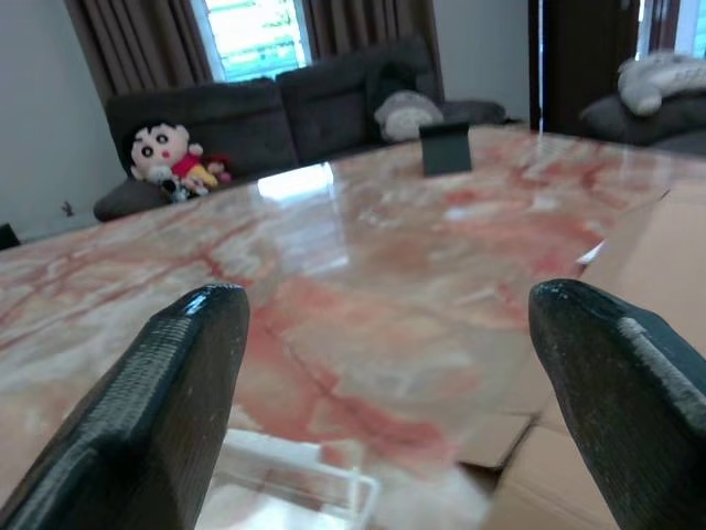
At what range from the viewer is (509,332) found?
27.7 centimetres

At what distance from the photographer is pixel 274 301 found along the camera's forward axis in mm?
373

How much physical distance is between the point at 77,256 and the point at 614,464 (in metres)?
0.679

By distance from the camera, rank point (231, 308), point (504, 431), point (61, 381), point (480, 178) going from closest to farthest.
point (231, 308) < point (504, 431) < point (61, 381) < point (480, 178)

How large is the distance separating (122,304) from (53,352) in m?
0.074

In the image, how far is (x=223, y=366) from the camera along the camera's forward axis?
0.083 m

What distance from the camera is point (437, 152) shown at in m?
0.622

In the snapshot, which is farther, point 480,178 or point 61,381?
point 480,178

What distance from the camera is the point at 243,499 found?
0.679 ft

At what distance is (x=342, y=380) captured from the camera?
0.269 metres

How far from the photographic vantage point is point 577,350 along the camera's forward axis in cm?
8.1

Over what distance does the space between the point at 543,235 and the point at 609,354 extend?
343 mm

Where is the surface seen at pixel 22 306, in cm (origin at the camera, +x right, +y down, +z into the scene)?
(-35.7, 4.6, 47.8)

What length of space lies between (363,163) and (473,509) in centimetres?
62.9

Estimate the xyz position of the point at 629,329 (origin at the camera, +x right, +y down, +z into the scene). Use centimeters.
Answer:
(4.2, 1.0, 7.0)

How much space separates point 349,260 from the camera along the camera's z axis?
418 millimetres

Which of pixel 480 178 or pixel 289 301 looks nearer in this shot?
pixel 289 301

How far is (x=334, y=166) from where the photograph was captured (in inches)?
30.35

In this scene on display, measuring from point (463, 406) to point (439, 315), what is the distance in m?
0.086

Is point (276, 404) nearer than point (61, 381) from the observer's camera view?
Yes

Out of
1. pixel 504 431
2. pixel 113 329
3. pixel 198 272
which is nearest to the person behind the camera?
pixel 504 431

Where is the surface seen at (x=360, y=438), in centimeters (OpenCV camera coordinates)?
(0.1, 8.8, 22.6)

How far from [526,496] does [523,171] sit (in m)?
0.464
